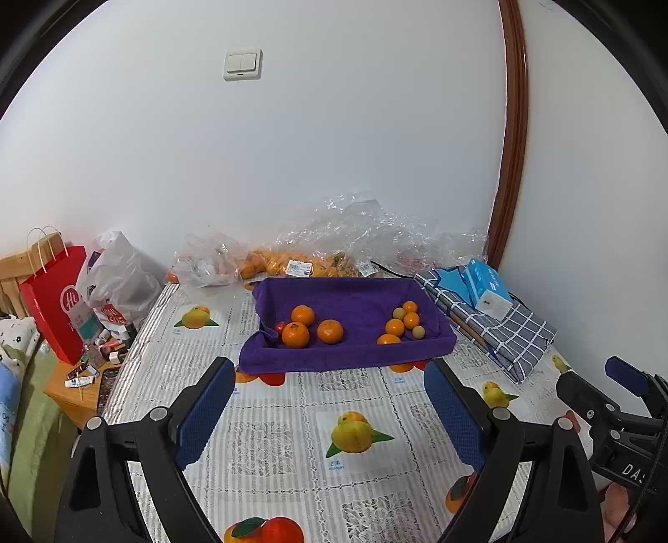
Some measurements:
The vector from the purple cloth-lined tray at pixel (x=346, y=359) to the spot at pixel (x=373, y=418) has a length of 3.9 inches.
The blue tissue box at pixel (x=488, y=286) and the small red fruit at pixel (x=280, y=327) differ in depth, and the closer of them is the small red fruit.
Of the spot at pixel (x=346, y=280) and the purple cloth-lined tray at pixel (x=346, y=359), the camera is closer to the purple cloth-lined tray at pixel (x=346, y=359).
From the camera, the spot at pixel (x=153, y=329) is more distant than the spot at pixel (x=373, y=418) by 3.4 inches.
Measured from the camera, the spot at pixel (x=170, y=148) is 18.7 inches away.
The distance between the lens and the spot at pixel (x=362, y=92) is 19.3 inches.
